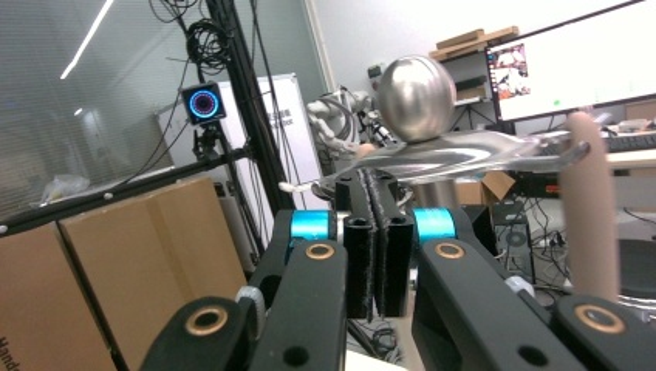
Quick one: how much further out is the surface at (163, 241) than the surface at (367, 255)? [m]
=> ~1.70 meters
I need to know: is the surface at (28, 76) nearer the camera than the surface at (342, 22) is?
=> Yep
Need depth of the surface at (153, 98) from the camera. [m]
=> ~2.61 meters
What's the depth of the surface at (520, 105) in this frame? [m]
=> ~1.50 meters
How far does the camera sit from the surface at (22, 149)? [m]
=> ~2.07 meters
